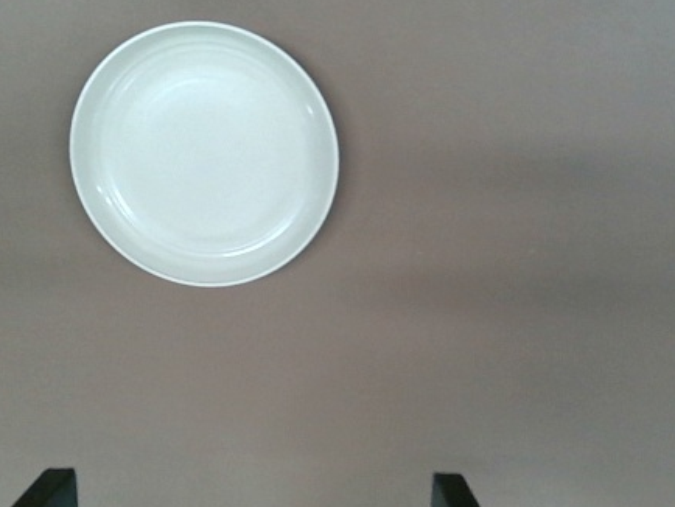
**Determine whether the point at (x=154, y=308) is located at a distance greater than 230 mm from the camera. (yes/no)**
Yes

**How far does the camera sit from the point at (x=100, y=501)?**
Estimated at 576 mm.

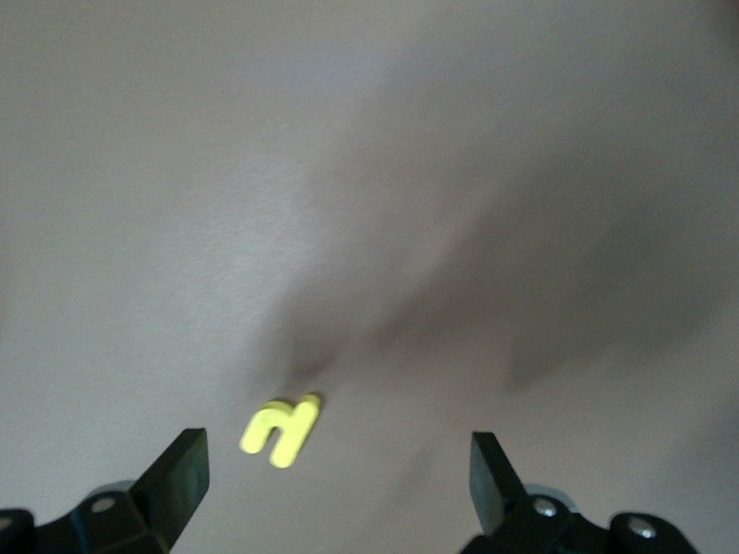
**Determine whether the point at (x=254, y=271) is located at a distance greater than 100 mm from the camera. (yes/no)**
Yes

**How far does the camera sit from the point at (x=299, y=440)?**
Estimated at 190 mm.

